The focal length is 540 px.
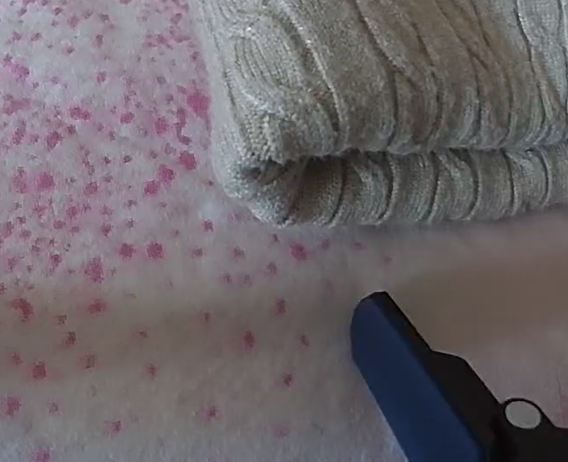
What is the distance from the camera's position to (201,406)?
104 mm

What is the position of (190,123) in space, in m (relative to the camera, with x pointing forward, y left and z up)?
(0.132, 0.023, 0.027)

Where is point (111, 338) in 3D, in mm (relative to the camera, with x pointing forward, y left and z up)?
(106, 34, -23)

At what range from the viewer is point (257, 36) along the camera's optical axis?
0.296 ft

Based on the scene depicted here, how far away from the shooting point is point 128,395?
0.333ft

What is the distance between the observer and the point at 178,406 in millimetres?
103

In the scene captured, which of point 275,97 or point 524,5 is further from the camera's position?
point 524,5

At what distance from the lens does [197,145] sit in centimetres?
13.0

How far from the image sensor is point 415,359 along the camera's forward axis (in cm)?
9.5

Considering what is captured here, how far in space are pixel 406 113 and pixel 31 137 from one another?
88mm

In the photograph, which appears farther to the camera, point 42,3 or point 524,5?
point 42,3

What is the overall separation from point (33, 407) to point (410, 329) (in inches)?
2.98

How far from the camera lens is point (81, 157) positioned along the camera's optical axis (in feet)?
0.398

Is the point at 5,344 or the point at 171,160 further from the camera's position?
the point at 171,160

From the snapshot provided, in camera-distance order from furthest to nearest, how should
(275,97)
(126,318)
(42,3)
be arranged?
(42,3), (126,318), (275,97)

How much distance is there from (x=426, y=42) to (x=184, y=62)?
2.67 inches

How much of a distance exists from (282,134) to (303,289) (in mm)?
43

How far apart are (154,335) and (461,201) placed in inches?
3.01

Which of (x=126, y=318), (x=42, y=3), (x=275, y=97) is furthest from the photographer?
(x=42, y=3)

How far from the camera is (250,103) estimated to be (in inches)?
3.47

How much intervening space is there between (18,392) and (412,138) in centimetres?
9.2

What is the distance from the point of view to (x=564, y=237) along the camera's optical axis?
14.1cm

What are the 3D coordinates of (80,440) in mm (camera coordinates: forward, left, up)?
(96, 37, -42)
